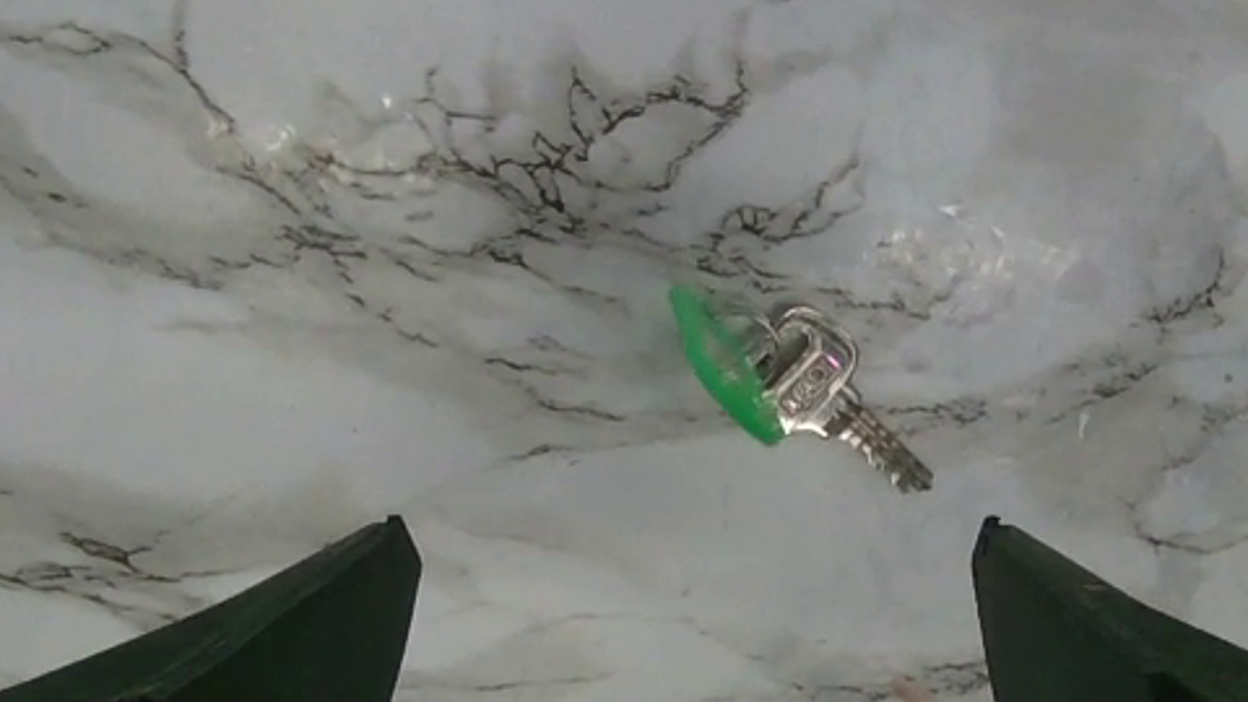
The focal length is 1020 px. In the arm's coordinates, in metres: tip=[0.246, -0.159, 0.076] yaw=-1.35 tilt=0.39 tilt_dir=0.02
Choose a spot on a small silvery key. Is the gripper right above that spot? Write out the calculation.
Small silvery key: pixel (776, 370)
Going straight down, the gripper lands at: (677, 364)
Offset right in the image ≈ 0.019 m
Offset up in the image ≈ 0.000 m
Image right, in the arm's axes = (cos(yaw), sin(yaw)) = (cos(-1.35), sin(-1.35)) = (0.219, -0.976)
Image up, in the arm's axes = (-sin(yaw), cos(yaw)) = (0.976, 0.219)
Move = offset right × image right + offset up × image up = 0.019 × (0.219, -0.976) + 0.000 × (0.976, 0.219) = (0.004, -0.019) m
Target = tip + move = (0.246, -0.159) + (0.004, -0.019) = (0.250, -0.178) m
Length of the move = √(0.004² + (-0.019)²) = 0.019 m
Lined up (within 0.02 m)? 0.019 < 0.02, so yes
